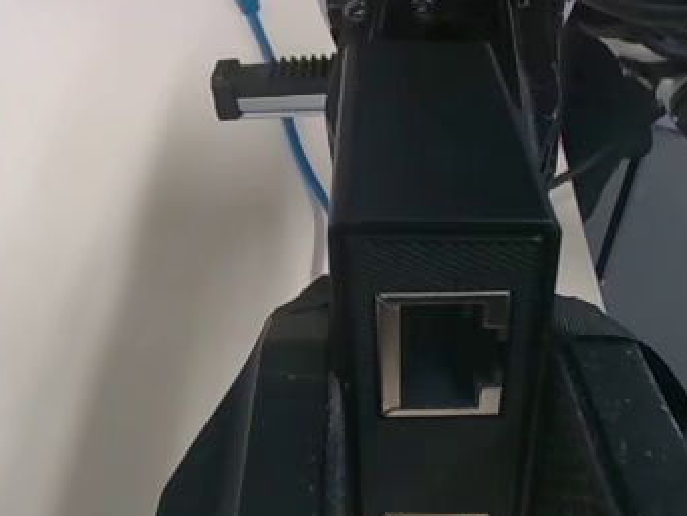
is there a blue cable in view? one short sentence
Yes, a blue cable runs behind the black housing.
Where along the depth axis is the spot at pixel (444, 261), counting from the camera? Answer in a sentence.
Its depth is about 7.1 cm.
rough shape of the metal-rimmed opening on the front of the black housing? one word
Square
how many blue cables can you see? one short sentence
There is one blue cable.
